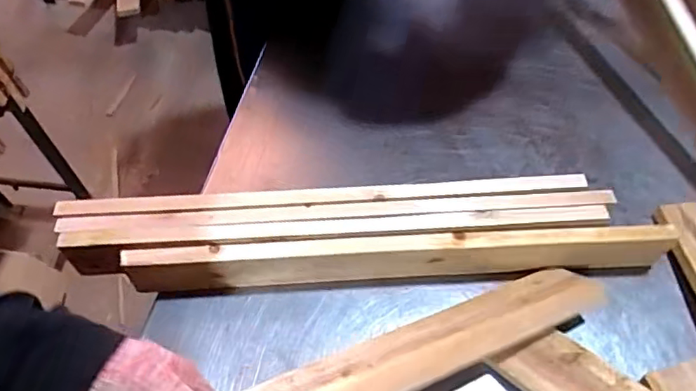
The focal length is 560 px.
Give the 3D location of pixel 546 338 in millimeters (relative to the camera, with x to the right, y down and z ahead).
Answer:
(168, 122, 477)

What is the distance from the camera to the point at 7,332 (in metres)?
0.35

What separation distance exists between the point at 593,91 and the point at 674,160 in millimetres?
118

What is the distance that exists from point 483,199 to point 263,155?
0.56m

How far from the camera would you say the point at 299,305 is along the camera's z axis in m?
0.52

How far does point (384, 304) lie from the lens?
518 millimetres

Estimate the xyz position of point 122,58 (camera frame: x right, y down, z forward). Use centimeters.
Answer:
(-71.7, -43.6, 178.5)

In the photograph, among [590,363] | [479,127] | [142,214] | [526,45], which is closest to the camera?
[590,363]

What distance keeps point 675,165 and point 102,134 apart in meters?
1.51

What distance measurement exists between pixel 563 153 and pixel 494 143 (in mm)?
74

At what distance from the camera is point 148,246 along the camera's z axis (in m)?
0.49

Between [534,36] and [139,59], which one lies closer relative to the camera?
[534,36]

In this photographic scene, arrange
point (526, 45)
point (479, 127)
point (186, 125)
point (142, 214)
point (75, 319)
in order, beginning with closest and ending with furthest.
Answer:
point (75, 319), point (142, 214), point (479, 127), point (526, 45), point (186, 125)

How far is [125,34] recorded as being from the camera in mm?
1765

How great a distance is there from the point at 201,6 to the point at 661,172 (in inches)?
59.46

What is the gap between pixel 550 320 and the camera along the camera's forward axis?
456 mm

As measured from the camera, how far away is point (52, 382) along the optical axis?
0.35m

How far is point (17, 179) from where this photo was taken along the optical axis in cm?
131.7

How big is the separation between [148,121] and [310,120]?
90.4 centimetres

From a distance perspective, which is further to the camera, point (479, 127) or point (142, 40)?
point (142, 40)

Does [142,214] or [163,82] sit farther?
[163,82]

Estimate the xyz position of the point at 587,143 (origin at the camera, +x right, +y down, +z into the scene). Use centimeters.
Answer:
(26.3, -5.7, 61.8)

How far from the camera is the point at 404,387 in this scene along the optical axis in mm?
398
